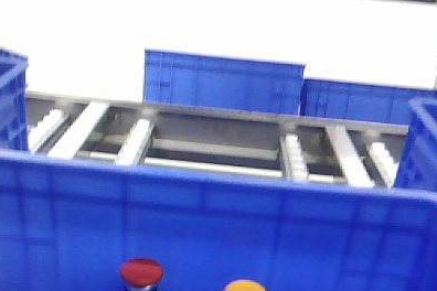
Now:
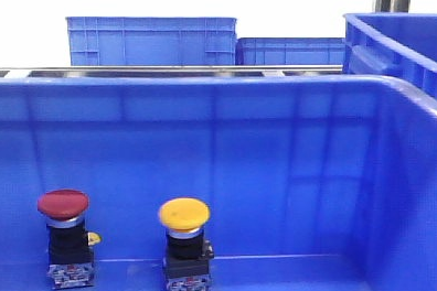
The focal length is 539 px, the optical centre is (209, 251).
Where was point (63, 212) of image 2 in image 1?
[141, 281]
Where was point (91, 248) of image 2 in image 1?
out of view
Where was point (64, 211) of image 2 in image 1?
[142, 280]
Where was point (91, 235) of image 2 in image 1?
out of view
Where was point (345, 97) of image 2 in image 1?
[402, 210]
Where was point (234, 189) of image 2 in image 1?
[291, 272]
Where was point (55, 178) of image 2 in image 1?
[136, 246]
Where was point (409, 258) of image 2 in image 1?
out of view
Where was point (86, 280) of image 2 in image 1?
out of view
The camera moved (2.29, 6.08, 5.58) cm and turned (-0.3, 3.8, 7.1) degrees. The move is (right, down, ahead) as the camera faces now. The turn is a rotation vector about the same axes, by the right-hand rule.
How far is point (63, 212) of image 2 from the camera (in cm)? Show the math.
Same point in image 1: (141, 281)
Lens distortion: small
Without the rotation = (141, 281) rotated by (0.3, -3.8, -7.1) degrees = (109, 289)
Shift in y = 289 - 212 = 77 px
Pixels from centre = 289 - 251 = 38 px
Depth = (focal length × move down - pixels from centre × move ahead) / shift = (539 × 6.08 - 38 × 5.58) / 77 = (3277.12 - 212.04) / 77 = 3065.08 / 77 = 39.8 cm
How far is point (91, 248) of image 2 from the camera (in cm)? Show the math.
Same point in image 1: out of view, so can't triangulate
Estimated depth ≈ 43.6 cm
